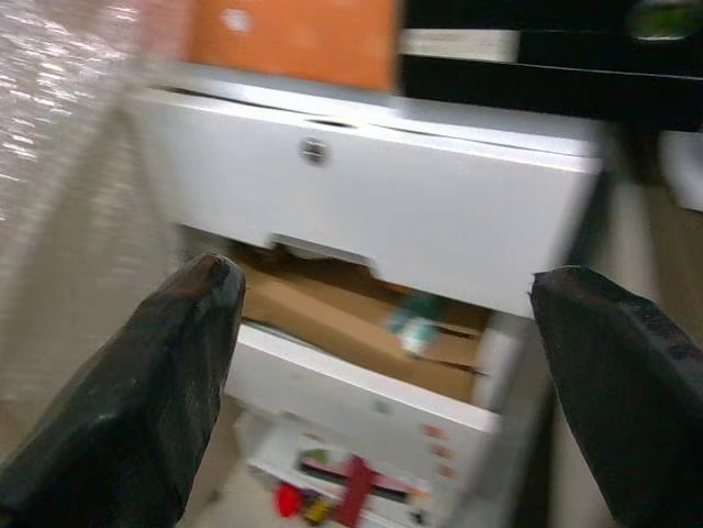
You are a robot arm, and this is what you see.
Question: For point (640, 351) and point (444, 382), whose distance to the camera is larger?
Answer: point (444, 382)

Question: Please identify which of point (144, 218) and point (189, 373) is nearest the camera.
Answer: point (189, 373)

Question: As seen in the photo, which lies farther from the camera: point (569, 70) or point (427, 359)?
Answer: point (427, 359)

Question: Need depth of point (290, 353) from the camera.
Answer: 0.527 metres

